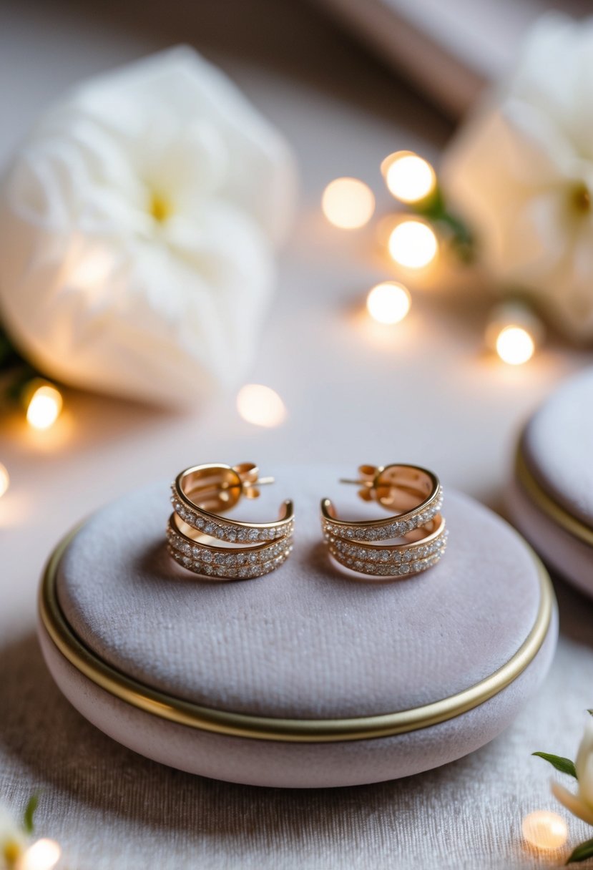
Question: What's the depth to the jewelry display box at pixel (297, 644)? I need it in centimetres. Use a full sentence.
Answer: The jewelry display box at pixel (297, 644) appears at a camera distance of 17.8 centimetres.

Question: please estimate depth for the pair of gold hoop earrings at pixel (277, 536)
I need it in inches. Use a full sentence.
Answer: The distance from the camera to the pair of gold hoop earrings at pixel (277, 536) is 7.5 inches.

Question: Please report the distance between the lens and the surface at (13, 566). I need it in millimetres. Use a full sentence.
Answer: Looking through the camera, the surface at (13, 566) is about 218 millimetres away.

